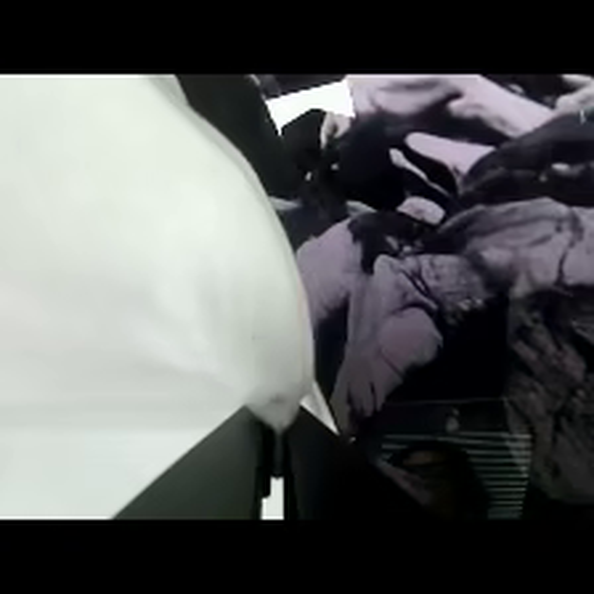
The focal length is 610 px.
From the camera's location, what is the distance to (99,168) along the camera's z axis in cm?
16.4

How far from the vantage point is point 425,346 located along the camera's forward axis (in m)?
0.178

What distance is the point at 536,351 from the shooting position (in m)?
0.167

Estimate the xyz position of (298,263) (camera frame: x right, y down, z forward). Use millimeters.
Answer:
(11, -19, 177)

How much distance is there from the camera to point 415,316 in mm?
174

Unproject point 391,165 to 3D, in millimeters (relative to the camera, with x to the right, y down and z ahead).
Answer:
(33, -41, 152)

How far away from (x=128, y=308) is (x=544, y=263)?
0.117m

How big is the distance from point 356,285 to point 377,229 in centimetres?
1.9

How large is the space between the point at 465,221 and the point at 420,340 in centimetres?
3.9

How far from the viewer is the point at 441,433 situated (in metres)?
0.195

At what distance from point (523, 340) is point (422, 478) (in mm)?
66

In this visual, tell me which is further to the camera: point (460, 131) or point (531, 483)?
point (531, 483)

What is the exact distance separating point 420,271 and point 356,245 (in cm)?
1.9

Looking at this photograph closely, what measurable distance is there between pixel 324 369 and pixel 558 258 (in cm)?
7.6

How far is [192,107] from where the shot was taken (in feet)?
0.524

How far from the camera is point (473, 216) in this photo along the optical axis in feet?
0.499

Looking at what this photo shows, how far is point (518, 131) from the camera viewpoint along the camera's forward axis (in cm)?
13.8

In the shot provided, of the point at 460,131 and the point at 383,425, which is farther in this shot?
the point at 383,425

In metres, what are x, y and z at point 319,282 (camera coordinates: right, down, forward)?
(0.018, -0.014, 0.178)

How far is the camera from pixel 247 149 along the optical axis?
16.2 centimetres
